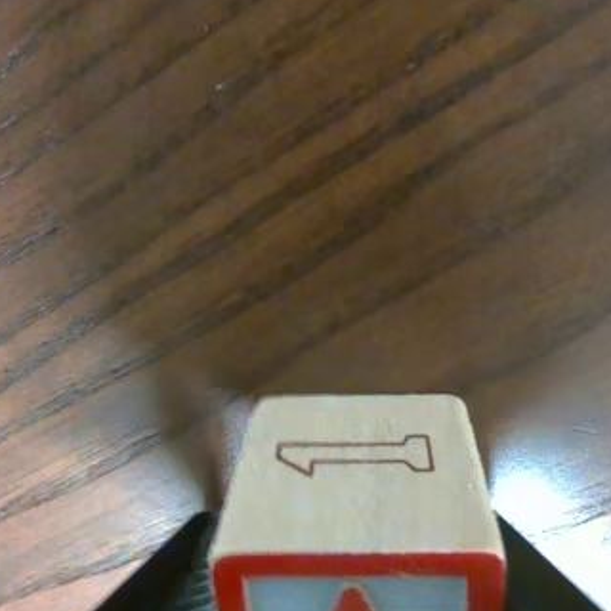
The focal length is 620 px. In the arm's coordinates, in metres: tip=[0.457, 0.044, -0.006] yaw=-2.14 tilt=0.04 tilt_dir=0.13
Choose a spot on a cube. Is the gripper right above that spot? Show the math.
Cube: pixel (358, 554)
Spot straight below the gripper: (337, 537)
Gap right in the picture ≈ 0.003 m
Gap up in the picture ≈ 0.023 m (as if seen from straight overhead; perspective puts the point's pixel below the landing spot)
Picture right, in the arm's axes = (cos(yaw), sin(yaw)) = (cos(-2.14), sin(-2.14)) = (-0.539, -0.842)
Picture up, in the arm's axes = (-sin(yaw), cos(yaw)) = (0.842, -0.539)
Move = gap right · picture right + gap up · picture up = 0.003 · (-0.539, -0.842) + 0.023 · (0.842, -0.539) = (0.018, -0.015) m
Target = tip + move = (0.457, 0.044) + (0.018, -0.015) = (0.475, 0.029) m
Length of the move = √(0.018² + (-0.015)²) = 0.023 m
Lined up (within 0.02 m)? 0.023 ≥ 0.02, so no
